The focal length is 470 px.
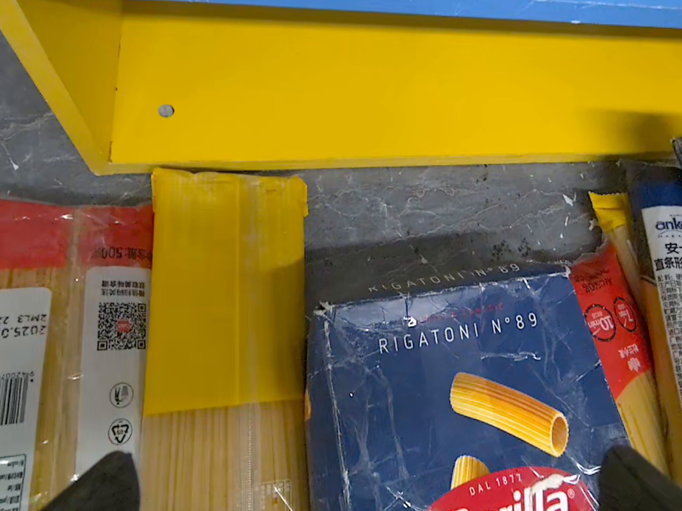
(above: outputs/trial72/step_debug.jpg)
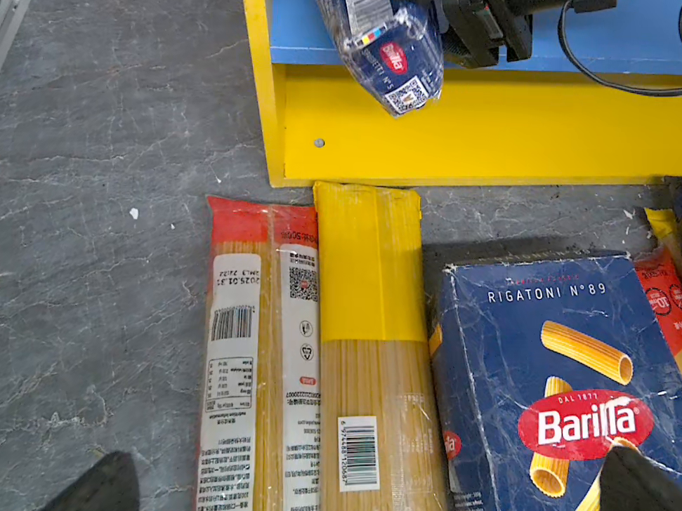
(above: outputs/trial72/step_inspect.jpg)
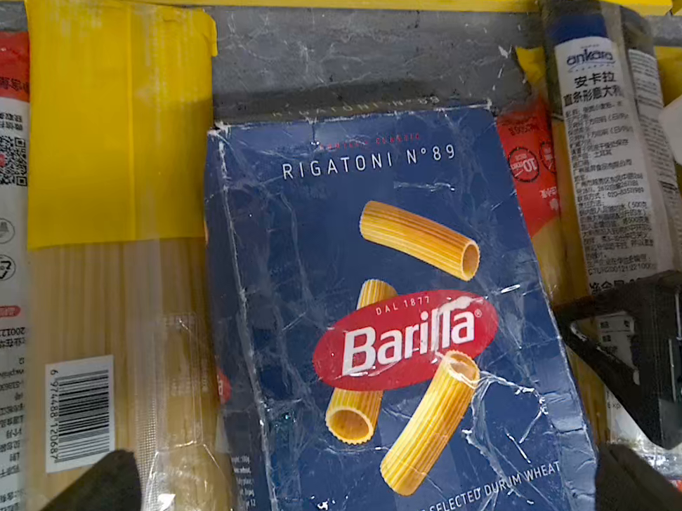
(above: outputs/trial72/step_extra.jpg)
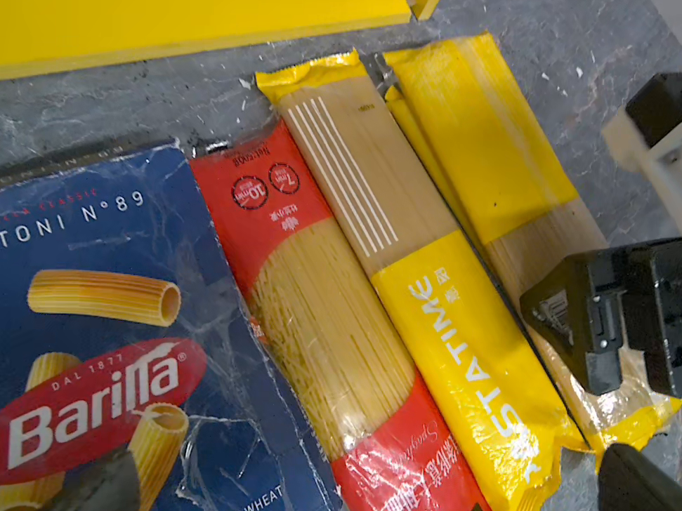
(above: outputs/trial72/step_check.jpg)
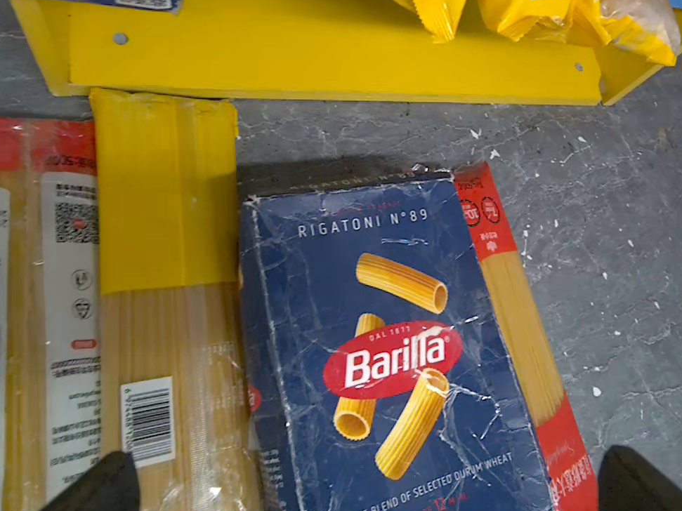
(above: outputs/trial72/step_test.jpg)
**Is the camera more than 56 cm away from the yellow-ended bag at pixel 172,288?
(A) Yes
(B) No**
(B)

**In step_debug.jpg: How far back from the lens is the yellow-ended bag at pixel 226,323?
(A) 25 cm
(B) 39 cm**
(A)

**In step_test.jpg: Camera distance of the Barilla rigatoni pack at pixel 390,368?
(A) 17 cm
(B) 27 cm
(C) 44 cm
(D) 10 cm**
(B)

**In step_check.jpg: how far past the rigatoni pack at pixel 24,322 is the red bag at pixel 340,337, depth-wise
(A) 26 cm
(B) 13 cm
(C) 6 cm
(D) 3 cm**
(C)

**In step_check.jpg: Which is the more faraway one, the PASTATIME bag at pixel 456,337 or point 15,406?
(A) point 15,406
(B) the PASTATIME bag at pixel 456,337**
(B)

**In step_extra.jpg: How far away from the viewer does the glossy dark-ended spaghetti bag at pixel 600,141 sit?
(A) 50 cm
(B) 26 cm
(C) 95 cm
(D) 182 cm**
(B)

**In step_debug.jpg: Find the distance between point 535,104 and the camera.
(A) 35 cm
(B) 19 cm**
(A)

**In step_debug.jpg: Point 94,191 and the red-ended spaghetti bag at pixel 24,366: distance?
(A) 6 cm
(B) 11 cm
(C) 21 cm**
(B)

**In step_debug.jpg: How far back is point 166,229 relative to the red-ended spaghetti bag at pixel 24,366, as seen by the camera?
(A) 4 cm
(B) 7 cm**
(A)

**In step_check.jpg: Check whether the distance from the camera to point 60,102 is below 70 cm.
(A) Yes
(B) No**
(A)

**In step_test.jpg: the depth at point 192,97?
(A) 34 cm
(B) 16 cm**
(A)

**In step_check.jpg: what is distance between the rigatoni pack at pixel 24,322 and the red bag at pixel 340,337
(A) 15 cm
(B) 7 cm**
(A)

